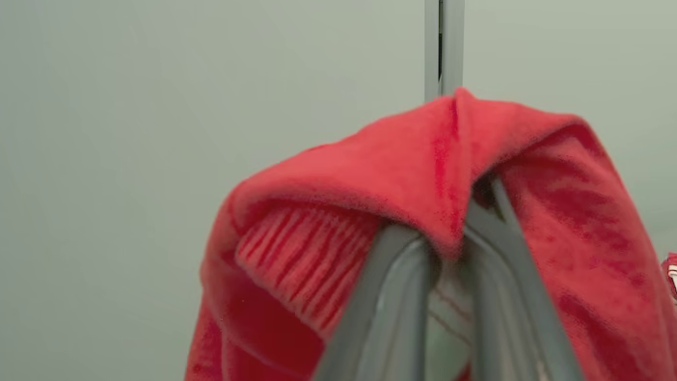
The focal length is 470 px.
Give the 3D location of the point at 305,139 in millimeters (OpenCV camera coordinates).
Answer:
(-50, -82, 760)

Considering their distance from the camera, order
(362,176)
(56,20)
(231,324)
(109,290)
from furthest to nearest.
(109,290), (56,20), (231,324), (362,176)

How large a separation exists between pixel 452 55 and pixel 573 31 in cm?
31.4

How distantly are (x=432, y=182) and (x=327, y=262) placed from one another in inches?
0.91

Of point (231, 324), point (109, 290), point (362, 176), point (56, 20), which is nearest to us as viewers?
point (362, 176)

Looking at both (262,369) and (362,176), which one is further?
(262,369)

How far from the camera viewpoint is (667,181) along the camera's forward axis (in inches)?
45.18

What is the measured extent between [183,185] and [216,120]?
0.102 m

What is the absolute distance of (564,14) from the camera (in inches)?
34.50

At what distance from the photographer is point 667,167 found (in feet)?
3.714

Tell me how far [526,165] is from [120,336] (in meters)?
0.764

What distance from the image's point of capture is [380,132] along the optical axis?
0.314ft

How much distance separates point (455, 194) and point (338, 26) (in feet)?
2.298

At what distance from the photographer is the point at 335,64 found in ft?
2.442

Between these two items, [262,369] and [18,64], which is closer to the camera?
[262,369]

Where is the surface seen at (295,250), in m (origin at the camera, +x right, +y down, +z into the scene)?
(-0.007, 0.010, 0.088)

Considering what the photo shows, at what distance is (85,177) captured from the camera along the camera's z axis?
67.3 centimetres

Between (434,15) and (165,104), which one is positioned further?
(434,15)

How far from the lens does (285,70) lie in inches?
28.36

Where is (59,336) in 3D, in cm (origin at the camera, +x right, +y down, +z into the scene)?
(-36.1, 18.8, 71.9)

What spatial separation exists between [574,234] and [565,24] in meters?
0.969

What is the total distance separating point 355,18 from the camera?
28.89 inches

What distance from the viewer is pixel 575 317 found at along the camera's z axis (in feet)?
0.286
